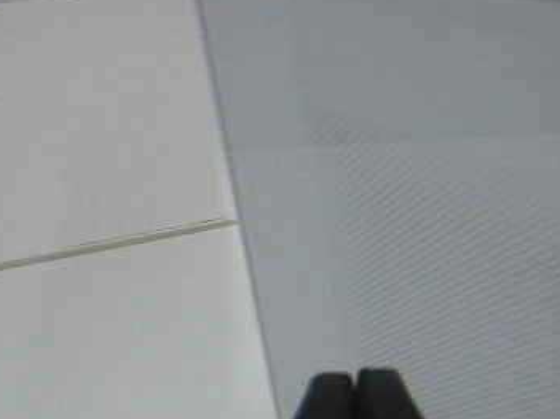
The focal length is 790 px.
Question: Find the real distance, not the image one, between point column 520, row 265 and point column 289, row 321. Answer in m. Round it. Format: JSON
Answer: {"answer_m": 0.09}

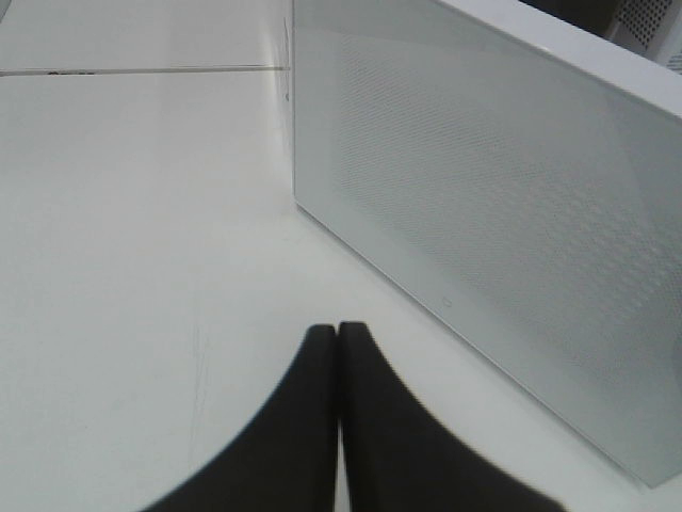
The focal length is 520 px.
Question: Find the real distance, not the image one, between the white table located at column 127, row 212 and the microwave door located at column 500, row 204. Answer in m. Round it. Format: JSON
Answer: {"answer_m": 0.33}

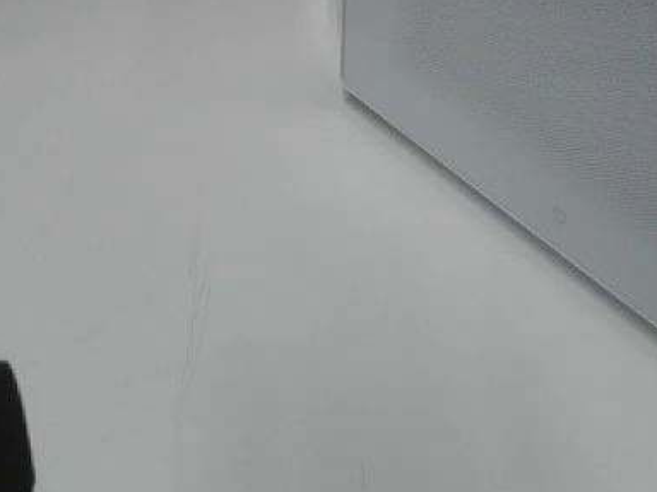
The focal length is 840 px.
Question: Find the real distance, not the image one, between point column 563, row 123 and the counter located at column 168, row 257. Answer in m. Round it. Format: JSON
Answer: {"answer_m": 0.22}

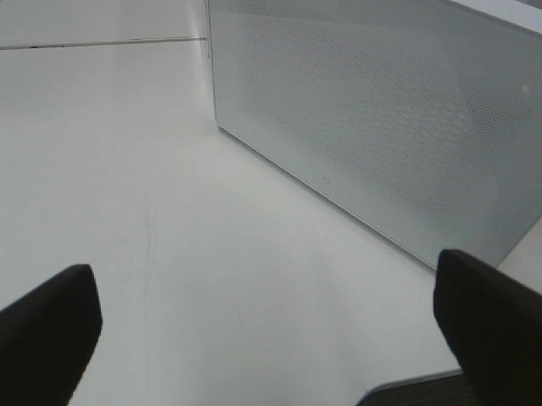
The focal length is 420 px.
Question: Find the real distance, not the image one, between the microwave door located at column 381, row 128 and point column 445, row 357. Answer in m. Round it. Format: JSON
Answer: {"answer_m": 0.20}

